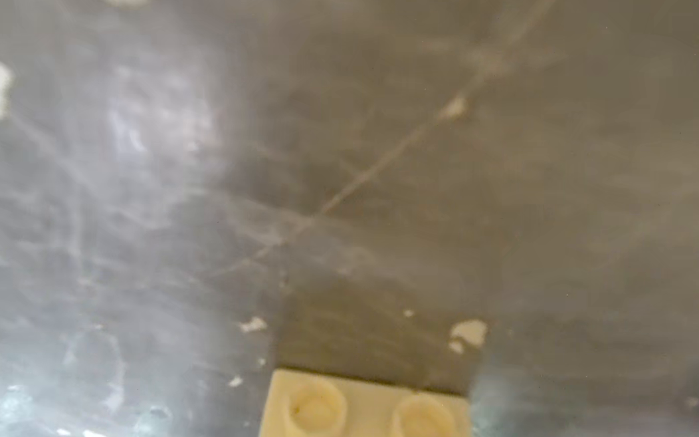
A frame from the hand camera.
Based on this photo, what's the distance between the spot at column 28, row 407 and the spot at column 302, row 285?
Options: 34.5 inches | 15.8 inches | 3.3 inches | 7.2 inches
3.3 inches
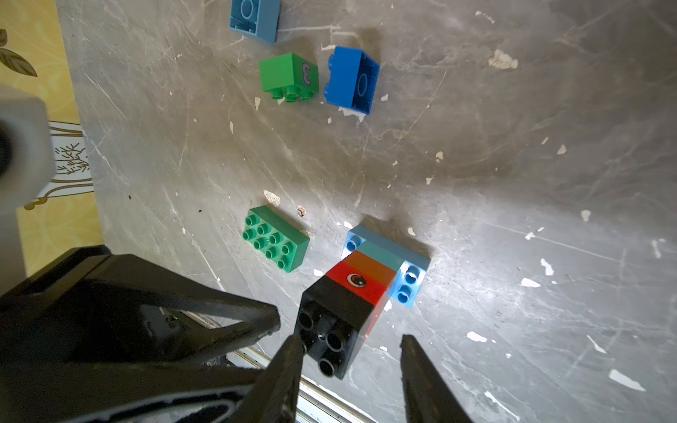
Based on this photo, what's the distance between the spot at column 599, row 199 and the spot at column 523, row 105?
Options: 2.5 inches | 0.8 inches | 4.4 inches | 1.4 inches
2.5 inches
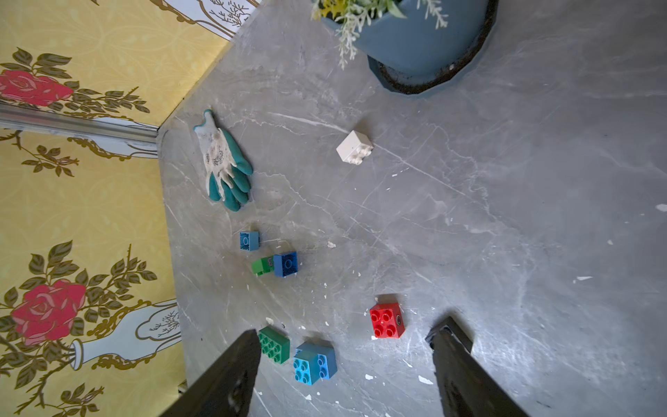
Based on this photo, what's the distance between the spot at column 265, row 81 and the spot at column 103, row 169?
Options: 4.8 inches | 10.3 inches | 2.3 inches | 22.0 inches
22.0 inches
